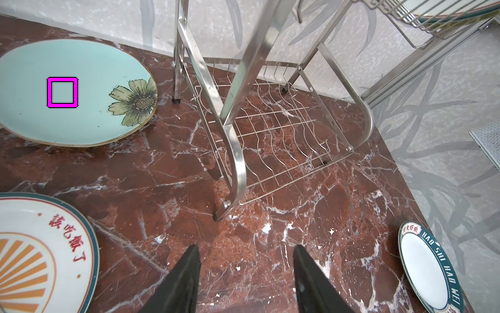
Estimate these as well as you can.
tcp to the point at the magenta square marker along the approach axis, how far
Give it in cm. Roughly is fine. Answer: 22 cm
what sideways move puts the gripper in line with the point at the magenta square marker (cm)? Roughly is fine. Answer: 28 cm to the left
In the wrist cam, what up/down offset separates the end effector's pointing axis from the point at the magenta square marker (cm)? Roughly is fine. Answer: 5 cm up
